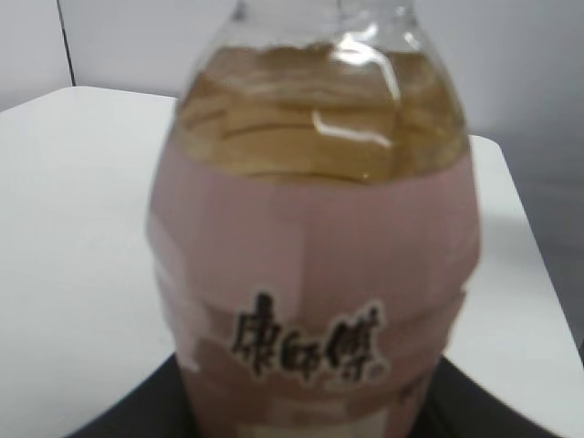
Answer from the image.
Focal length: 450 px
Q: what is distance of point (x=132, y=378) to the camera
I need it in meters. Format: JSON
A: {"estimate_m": 0.21}
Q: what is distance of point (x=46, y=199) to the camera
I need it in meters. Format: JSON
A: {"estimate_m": 0.34}
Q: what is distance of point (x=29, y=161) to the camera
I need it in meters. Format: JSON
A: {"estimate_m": 0.40}
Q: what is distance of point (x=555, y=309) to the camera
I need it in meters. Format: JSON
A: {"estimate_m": 0.26}
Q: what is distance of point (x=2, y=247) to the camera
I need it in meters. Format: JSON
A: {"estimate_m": 0.29}
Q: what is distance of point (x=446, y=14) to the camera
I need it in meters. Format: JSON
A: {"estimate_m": 0.45}
